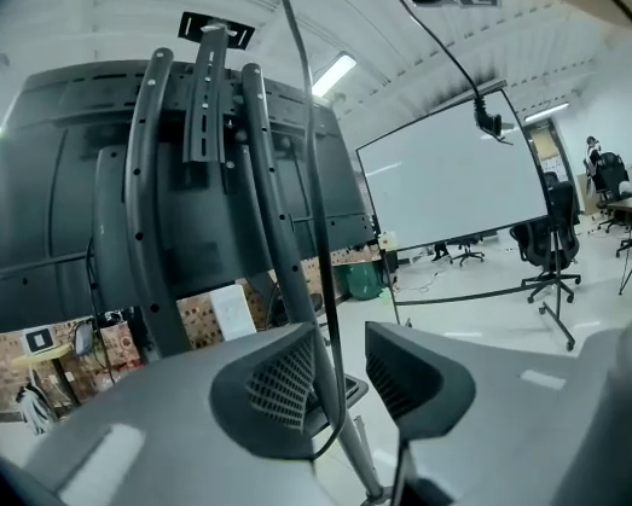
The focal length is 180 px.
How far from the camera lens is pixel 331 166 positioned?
591 mm

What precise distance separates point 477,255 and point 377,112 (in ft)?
10.164

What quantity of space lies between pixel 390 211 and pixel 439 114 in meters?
0.797

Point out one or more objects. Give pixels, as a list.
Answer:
- cable [324,277]

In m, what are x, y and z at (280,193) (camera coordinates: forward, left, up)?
(0.315, 0.064, 0.105)

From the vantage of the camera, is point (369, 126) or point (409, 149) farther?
point (369, 126)

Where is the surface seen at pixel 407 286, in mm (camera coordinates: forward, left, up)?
(2694, -1453, -568)

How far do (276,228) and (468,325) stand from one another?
69.70 inches

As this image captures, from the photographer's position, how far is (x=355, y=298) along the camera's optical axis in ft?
9.632

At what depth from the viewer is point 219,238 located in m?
0.335

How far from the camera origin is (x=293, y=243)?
1.038ft

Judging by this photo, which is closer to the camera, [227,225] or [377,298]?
[227,225]

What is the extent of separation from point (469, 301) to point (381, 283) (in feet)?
4.188

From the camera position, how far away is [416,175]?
108.7cm

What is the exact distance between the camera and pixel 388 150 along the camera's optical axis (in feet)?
3.826

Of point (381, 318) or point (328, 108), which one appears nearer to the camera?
point (328, 108)

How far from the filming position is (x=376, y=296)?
8.786ft

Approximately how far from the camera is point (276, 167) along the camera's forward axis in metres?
0.312
